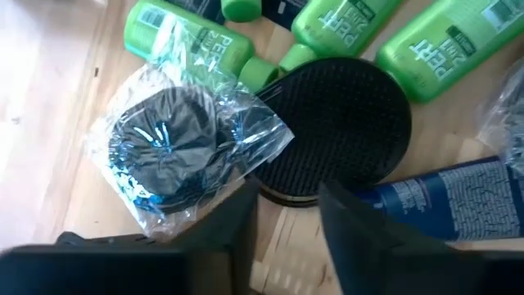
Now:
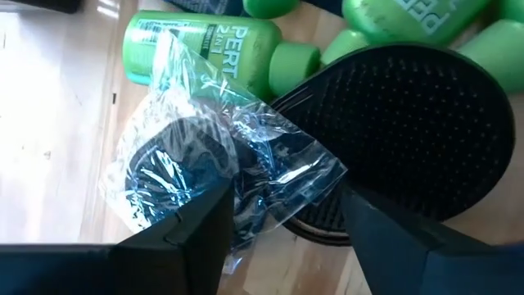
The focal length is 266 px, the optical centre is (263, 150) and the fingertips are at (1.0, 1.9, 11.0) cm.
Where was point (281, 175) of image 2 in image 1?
[246, 137]
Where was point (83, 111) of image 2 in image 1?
[62, 81]
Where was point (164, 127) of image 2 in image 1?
[158, 92]
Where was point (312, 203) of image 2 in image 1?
[266, 161]
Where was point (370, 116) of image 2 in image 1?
[320, 105]
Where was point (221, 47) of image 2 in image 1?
[209, 48]
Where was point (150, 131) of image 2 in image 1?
[143, 94]
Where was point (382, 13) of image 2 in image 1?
[320, 33]
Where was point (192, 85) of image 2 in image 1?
[187, 61]
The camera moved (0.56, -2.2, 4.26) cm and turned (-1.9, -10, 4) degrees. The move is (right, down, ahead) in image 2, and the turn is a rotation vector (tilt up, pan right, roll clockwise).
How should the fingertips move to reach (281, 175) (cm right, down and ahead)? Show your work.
Same point in image 1: (246, 137)
Lens distortion: small
Without the rotation = (246, 137) rotated by (1.9, 10, -4) degrees = (291, 128)
Disparity in y = 128 - 175 = -47 px
Pixels from centre = 128 - 150 = -22 px
Depth = (focal length * move down - pixels from centre * move ahead) / disparity = (266 * (-2.2) - (-22) * 4.26) / (-47) = (-585.2 - (-93.72)) / (-47) = -491.48 / (-47) = 10.5 cm
Right of the camera = (x - centre x) * depth / focal length = (281 - 263) * 10.5 / 266 = 0.7 cm
Down from the camera = (y - centre y) * depth / focal length = (175 - 150) * 10.5 / 266 = 1.0 cm
Offset = (right, down, depth) - fingertips = (0.7, 1.0, 10.5) - (1.0, 1.9, 11.0) = (-0.3, -0.9, -0.5) cm
Would the fingertips close on that exact spot? maybe
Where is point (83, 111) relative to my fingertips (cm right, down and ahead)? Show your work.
Same point in image 1: (62, 81)
Lens distortion: small
Without the rotation = (62, 81) rotated by (1.9, 10, -4) degrees = (122, 91)
Disparity in x = 122 - 83 = 39 px
Pixels from centre = 122 - 263 = -141 px
Depth = (focal length * move right - pixels from centre * move ahead) / disparity = (266 * 0.56 - (-141) * 4.26) / 39 = (148.96 - (-600.66)) / 39 = 749.62 / 39 = 19.2 cm
Right of the camera = (x - centre x) * depth / focal length = (83 - 263) * 19.2 / 266 = -13.0 cm
Down from the camera = (y - centre y) * depth / focal length = (111 - 150) * 19.2 / 266 = -2.8 cm
Offset = (right, down, depth) - fingertips = (-13.0, -2.8, 19.2) - (1.0, 1.9, 11.0) = (-14.0, -4.7, 8.2) cm
Would the fingertips close on that exact spot? no
